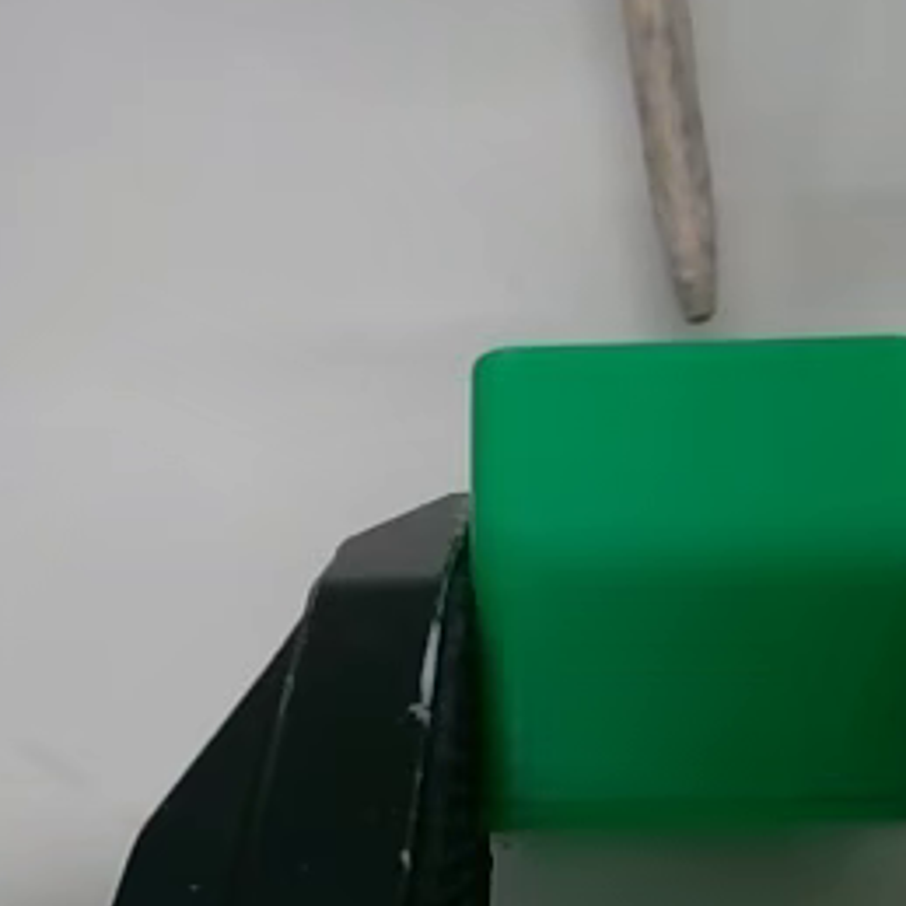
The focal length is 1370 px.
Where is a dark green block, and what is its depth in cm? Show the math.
Location: (725, 582)
Opposite edges: (704, 340), (732, 829)
Apparent size = √((732 − 704)² + (829 − 340)²) = 490 px
Actual size ≈ 2.8 cm
Depth = focal length × actual size ÷ apparent size = 1370 × 2.8 ÷ 490 = 7.8 cm
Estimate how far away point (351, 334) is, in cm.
11.4
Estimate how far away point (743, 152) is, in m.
0.118
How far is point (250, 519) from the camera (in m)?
0.109
